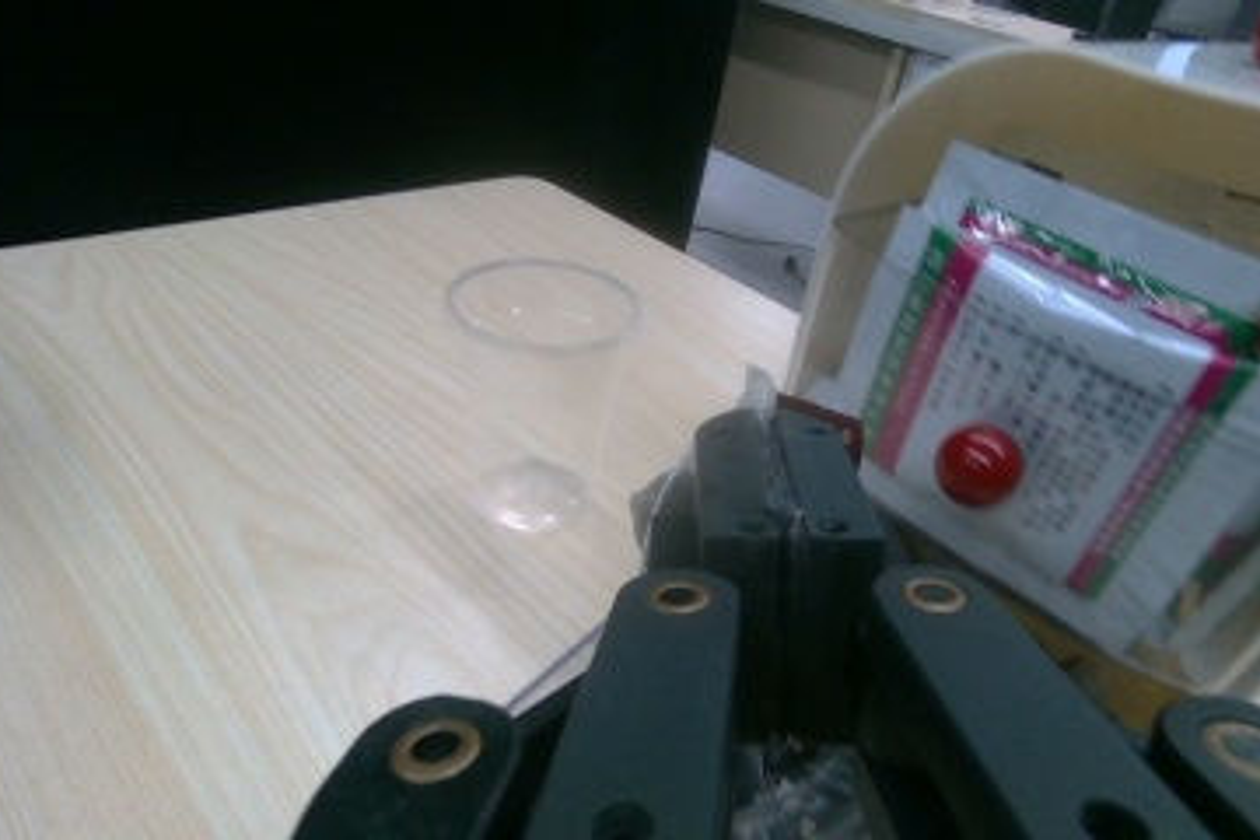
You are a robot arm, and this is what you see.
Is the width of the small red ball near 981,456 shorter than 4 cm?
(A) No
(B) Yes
B
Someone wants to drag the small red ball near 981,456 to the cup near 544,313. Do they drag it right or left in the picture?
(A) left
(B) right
A
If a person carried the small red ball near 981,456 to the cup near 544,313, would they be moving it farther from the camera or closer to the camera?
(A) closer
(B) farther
B
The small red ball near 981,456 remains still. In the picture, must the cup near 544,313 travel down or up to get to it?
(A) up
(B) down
B
